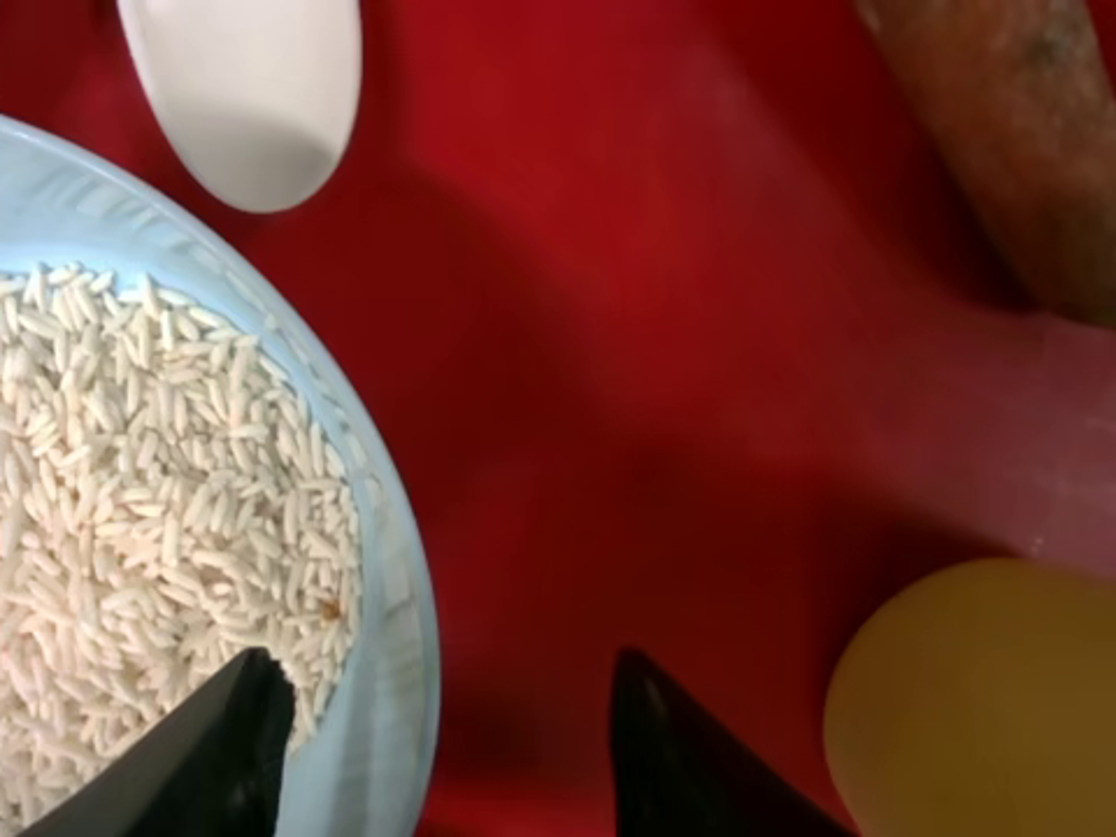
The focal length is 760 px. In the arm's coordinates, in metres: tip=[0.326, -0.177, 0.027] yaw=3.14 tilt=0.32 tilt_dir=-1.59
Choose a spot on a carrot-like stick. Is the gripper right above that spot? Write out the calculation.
Carrot-like stick: at (1017, 140)
Going straight down, the gripper lands at: (443, 595)
Gap right in the image ≈ 0.078 m
Gap up in the image ≈ 0.071 m
Image right, in the arm's axes = (cos(yaw), sin(yaw)) = (cos(3.14), sin(3.14)) = (-1.000, 0.002)
Image up, in the arm's axes = (-sin(yaw), cos(yaw)) = (-0.002, -1.000)
Move = gap right * image right + gap up * image up = 0.078 * (-1.000, 0.002) + 0.071 * (-0.002, -1.000) = (-0.078, -0.071) m
New position = tip + move = (0.326, -0.177) + (-0.078, -0.071) = (0.248, -0.248) m
Length of the move = sqrt((-0.078)^2 + (-0.071)^2) = 0.105 m
Lined up (within 0.02 m)? 0.105 >= 0.02, so no
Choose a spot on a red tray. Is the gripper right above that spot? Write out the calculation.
Red tray: at (638, 349)
Going straight down, the gripper lands at: (443, 595)
Gap right in the image ≈ 0.031 m
Gap up in the image ≈ 0.041 m
Image right, in the arm's axes = (cos(yaw), sin(yaw)) = (cos(3.14), sin(3.14)) = (-1.000, 0.002)
Image up, in the arm's axes = (-sin(yaw), cos(yaw)) = (-0.002, -1.000)
Move = gap right * image right + gap up * image up = 0.031 * (-1.000, 0.002) + 0.041 * (-0.002, -1.000) = (-0.031, -0.041) m
New position = tip + move = (0.326, -0.177) + (-0.031, -0.041) = (0.295, -0.218) m
Length of the move = sqrt((-0.031)^2 + (-0.041)^2) = 0.051 m
Lined up (within 0.02 m)? 0.051 >= 0.02, so no
